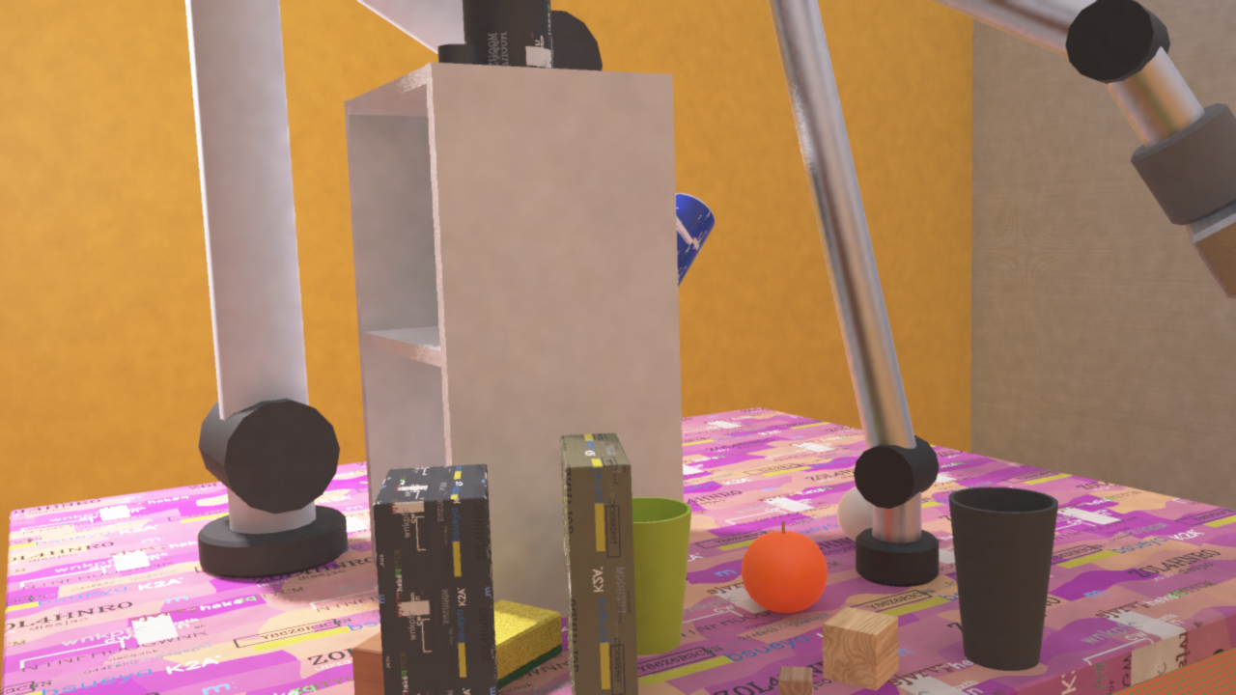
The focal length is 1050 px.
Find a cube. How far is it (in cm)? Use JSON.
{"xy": [860, 648], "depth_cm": 69.9}
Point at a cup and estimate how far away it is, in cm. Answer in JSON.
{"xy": [1002, 572], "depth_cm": 70.5}
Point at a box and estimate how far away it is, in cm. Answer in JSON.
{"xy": [599, 565], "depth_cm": 63.2}
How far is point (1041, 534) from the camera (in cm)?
70.1
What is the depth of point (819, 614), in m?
0.834
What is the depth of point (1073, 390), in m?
4.562
